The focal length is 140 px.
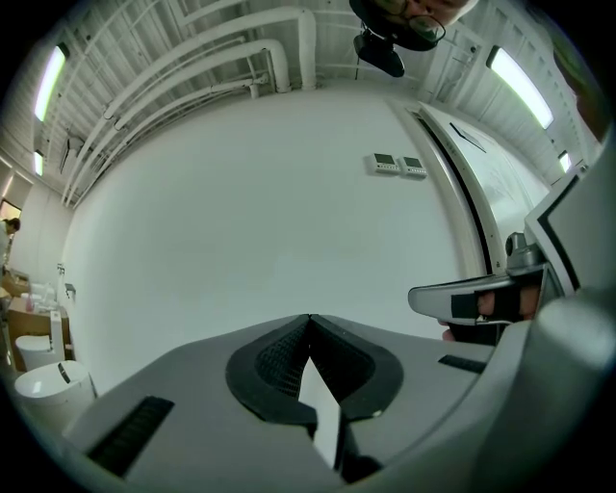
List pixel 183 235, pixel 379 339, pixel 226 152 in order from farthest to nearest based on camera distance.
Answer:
pixel 226 152, pixel 183 235, pixel 379 339

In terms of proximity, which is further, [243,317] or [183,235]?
[183,235]

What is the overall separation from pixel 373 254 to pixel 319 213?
175 mm

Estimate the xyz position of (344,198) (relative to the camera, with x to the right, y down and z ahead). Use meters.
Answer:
(0.102, -0.131, 0.388)

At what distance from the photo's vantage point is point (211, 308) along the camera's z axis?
314 millimetres

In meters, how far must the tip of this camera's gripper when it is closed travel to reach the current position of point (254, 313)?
0.259

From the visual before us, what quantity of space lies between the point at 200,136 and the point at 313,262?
36.12 inches

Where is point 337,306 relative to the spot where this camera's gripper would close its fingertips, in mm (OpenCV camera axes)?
(58, 82, 195)

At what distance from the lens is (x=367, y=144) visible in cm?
46.2

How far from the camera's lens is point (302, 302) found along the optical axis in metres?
0.311

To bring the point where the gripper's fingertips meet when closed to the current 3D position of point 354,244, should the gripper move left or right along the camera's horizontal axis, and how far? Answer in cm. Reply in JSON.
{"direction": "right", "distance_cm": 10.8}

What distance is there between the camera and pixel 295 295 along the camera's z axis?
31.7 cm

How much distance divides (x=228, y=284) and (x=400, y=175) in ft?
2.014

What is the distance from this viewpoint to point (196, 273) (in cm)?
34.5

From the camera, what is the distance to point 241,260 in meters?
0.349

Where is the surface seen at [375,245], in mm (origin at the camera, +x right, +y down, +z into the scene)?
(171, -1, 344)

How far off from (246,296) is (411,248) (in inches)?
17.04

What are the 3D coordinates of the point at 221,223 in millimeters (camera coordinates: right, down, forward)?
(-250, -64, 387)

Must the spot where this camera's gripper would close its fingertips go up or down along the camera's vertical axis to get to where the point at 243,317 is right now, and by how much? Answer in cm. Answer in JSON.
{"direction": "down", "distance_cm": 11.6}

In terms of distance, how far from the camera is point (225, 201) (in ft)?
1.348

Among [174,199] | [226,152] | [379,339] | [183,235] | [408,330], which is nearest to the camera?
[379,339]

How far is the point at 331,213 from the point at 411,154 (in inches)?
17.62

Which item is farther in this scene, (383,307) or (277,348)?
(383,307)

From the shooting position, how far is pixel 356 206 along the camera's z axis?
37.9 cm

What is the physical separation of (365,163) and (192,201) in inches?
24.04

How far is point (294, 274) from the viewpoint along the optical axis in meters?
0.331

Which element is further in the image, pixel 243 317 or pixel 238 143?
pixel 238 143
